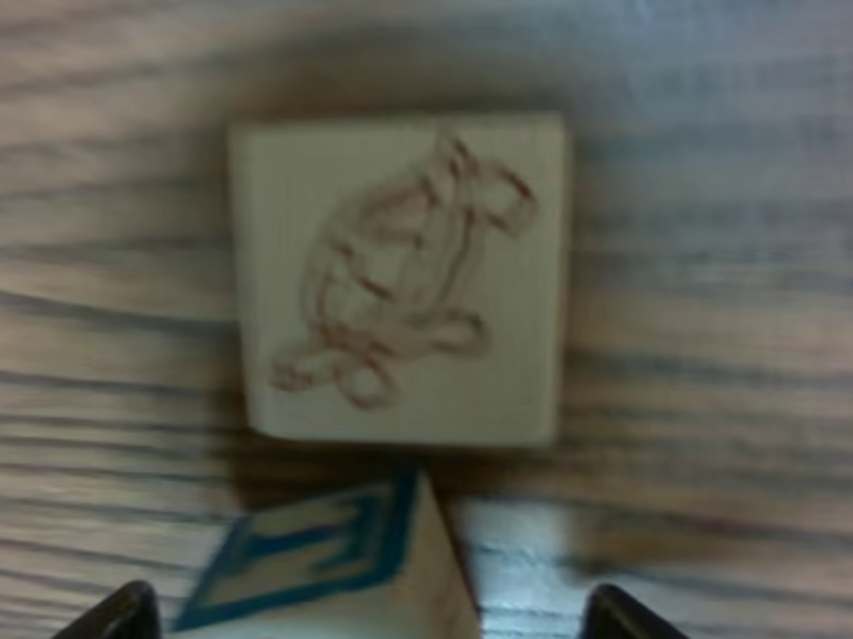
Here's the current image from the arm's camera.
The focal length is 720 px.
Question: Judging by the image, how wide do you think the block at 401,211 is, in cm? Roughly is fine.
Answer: 3 centimetres or so.

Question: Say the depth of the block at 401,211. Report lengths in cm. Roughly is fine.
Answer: Roughly 6 centimetres.

